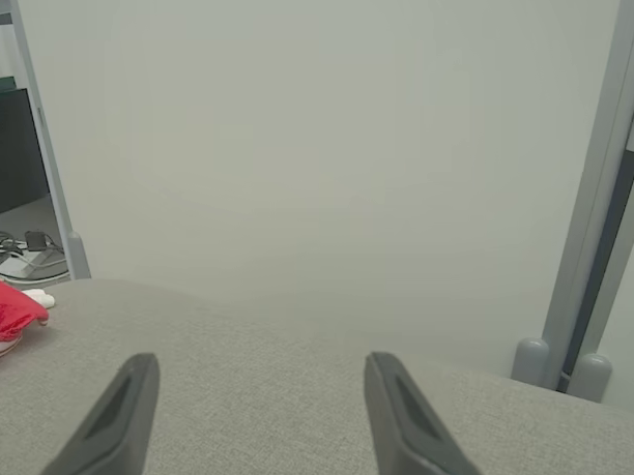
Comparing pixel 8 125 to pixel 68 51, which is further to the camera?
pixel 8 125

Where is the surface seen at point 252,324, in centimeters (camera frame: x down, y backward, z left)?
(8.7, -49.9, 6.5)

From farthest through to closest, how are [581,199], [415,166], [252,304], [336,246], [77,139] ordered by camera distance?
[77,139] → [252,304] → [336,246] → [415,166] → [581,199]

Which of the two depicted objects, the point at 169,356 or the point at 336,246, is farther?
the point at 336,246

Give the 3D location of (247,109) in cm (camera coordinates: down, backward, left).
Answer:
(-19.2, -80.5, 10.9)

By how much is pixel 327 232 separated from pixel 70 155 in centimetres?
59.8

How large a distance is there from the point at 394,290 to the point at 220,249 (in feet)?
1.086

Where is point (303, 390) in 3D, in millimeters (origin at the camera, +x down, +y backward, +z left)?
(118, -383, 11)

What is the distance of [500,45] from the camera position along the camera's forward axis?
2.053ft

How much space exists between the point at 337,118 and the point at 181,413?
0.504 m

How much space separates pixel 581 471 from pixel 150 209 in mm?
849

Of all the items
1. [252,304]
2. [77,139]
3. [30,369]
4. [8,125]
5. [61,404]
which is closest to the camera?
[61,404]

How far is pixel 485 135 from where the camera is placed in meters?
0.661

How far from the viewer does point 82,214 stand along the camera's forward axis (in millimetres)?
1089

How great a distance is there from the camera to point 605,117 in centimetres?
60.1

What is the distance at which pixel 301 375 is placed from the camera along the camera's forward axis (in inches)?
16.00

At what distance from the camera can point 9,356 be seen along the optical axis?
42.5 cm

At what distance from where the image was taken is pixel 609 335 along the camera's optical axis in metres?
0.659

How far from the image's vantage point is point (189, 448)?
31.3 cm

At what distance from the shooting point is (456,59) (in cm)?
65.2

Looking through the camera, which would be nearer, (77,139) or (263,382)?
(263,382)

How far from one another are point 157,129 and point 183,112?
7.2 cm

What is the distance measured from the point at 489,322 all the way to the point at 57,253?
1510mm
